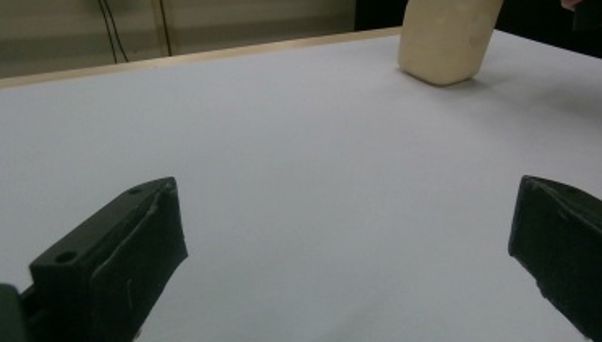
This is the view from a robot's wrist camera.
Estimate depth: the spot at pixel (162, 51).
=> 144.4 centimetres
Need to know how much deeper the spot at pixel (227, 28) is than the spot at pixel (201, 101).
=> 119.5 centimetres
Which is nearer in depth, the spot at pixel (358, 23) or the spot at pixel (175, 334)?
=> the spot at pixel (175, 334)
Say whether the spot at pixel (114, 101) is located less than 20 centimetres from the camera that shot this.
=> no
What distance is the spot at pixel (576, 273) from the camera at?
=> 7.3 centimetres
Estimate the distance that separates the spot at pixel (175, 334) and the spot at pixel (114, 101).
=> 25.8 centimetres
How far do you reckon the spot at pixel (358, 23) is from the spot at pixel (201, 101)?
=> 129.0 centimetres
